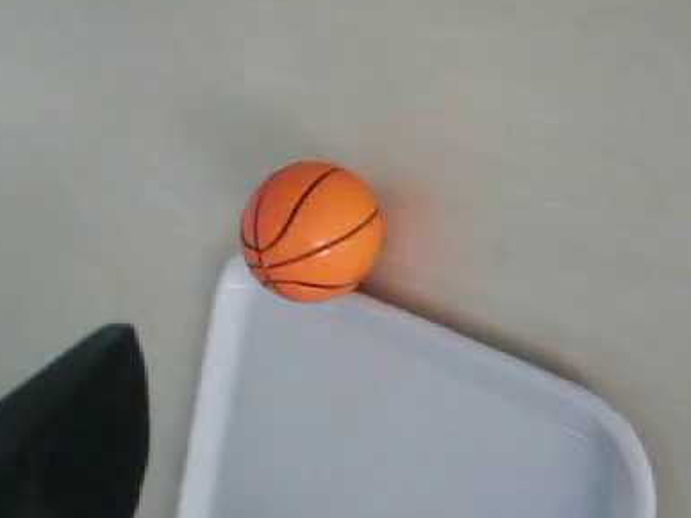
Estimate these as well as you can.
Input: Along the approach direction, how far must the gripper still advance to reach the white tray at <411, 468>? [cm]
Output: Still 18 centimeters.
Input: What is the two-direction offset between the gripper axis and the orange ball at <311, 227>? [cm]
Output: Move 5 centimeters to the left and 7 centimeters down.
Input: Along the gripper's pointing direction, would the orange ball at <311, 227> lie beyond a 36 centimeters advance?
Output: no
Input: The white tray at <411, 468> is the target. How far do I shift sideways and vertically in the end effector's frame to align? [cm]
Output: The in-plane displacement from the gripper axis to the white tray at <411, 468> amounts to 1 centimeter to the left and 17 centimeters down.
